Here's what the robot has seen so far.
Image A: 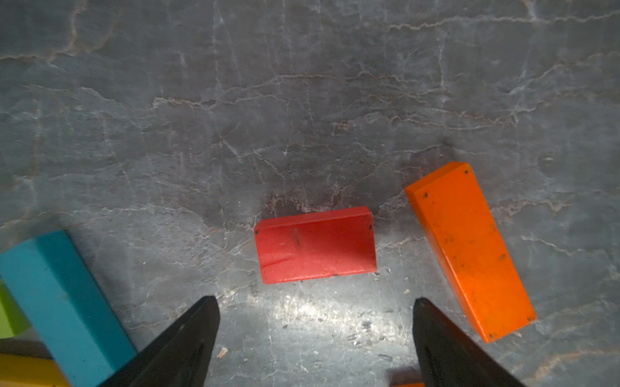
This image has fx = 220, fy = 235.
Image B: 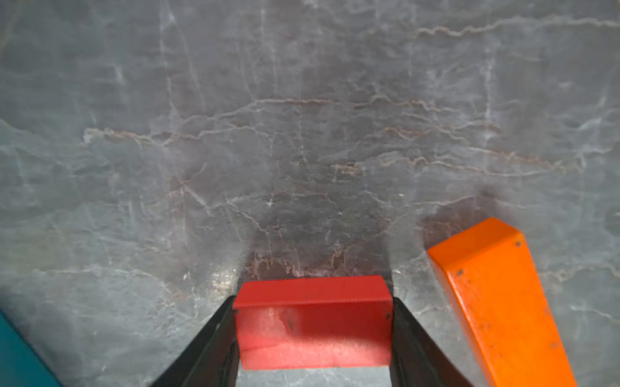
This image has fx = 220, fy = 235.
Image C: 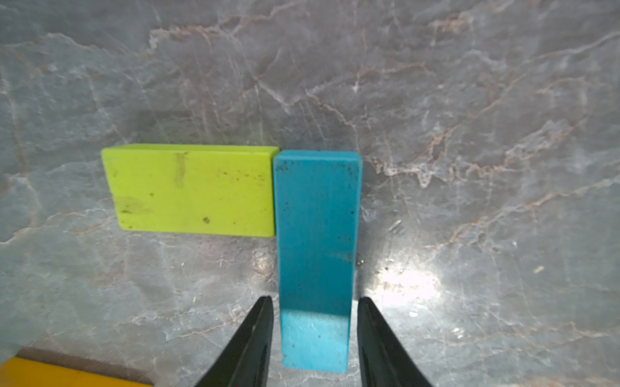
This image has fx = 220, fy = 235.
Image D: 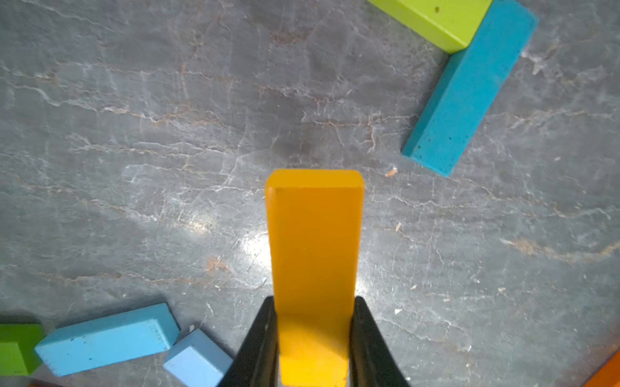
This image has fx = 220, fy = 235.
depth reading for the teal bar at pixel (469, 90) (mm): 123
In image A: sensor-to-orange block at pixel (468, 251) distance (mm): 109
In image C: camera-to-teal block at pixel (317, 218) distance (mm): 74
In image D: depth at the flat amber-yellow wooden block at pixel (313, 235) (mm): 67
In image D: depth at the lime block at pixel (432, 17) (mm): 113
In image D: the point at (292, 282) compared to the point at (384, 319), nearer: point at (292, 282)
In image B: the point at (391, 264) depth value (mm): 93
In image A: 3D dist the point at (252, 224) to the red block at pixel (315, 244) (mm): 39
